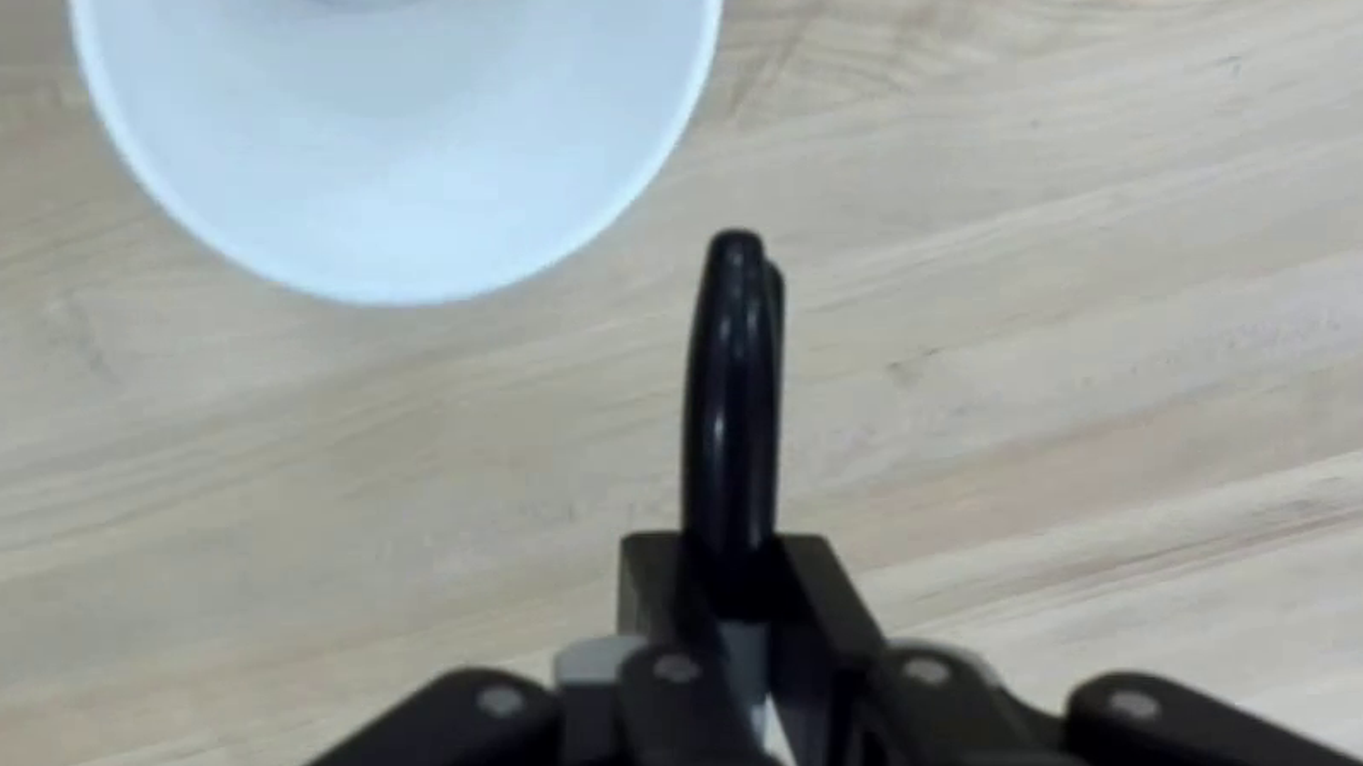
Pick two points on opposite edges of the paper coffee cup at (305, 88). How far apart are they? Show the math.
Real span ≈ 8.6 cm
Opposite edges: (87, 88), (701, 88)
Apparent span = 701 - 87 = 614 px
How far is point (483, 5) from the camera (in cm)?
25.0
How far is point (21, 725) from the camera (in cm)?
40.3
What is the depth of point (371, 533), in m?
0.37
